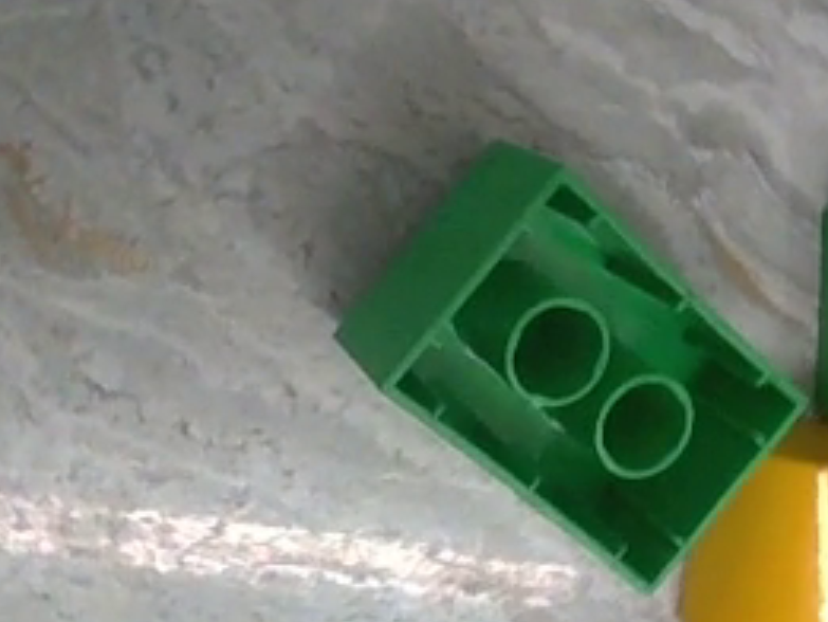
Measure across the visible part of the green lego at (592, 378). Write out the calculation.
Physical size: about 5.1 cm
Endpoints: (418, 233), (730, 494)
Size in the image = sqrt((730 - 418)^2 + (494 - 233)^2) = 407 px
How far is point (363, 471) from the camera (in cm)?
16.3
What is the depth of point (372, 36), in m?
0.149
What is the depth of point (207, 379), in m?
0.153
